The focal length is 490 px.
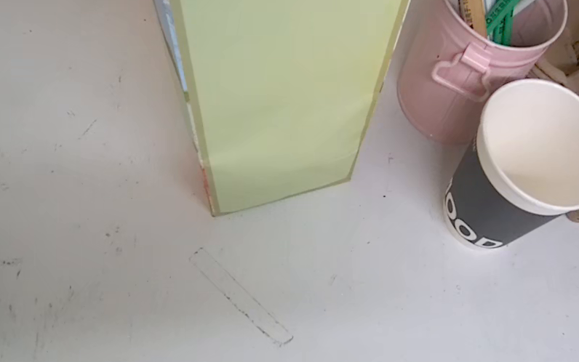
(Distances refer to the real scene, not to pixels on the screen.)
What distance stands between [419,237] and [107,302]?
0.746 feet

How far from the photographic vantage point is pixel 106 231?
1.189ft

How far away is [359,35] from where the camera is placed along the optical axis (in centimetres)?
23.9

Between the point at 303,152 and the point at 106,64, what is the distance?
0.195 m

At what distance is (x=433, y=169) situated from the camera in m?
0.399

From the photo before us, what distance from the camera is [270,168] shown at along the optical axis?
32.6 cm

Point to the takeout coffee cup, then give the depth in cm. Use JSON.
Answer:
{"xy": [532, 173], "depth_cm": 27.9}

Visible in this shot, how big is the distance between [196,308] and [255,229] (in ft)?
0.221

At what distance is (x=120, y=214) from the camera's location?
0.368 metres

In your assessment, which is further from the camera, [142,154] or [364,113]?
[142,154]

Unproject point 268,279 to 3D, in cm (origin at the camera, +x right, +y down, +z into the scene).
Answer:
(-1.3, 6.7, 35.2)

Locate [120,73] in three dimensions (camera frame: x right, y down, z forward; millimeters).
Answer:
(-131, -79, 419)

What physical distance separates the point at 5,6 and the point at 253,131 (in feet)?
0.914

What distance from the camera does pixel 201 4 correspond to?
0.651 feet

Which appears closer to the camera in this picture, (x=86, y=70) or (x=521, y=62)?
(x=521, y=62)

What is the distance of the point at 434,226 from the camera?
1.235 ft

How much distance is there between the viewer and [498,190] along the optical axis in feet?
0.933

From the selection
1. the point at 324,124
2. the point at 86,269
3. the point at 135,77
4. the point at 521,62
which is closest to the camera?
the point at 324,124
